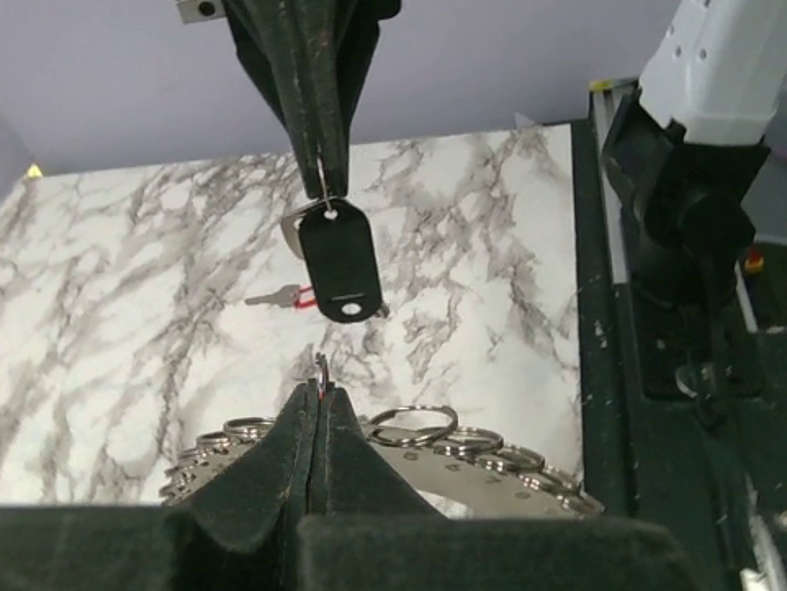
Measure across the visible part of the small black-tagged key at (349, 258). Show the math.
Real size ~ 2.1 cm
Endpoints: (308, 269), (373, 253)
Size in the image = sqrt((373 - 308)**2 + (269 - 253)**2) = 67 px
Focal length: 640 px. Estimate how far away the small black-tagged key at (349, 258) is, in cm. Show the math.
Depth = focal length * real size / size in the image = 640 * 2.1 / 67 = 20.1 cm
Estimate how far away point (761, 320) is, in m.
0.45
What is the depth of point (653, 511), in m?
0.37
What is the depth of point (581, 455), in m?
0.41
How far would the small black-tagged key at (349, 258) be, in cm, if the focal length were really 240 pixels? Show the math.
Depth = focal length * real size / size in the image = 240 * 2.1 / 67 = 7.5 cm
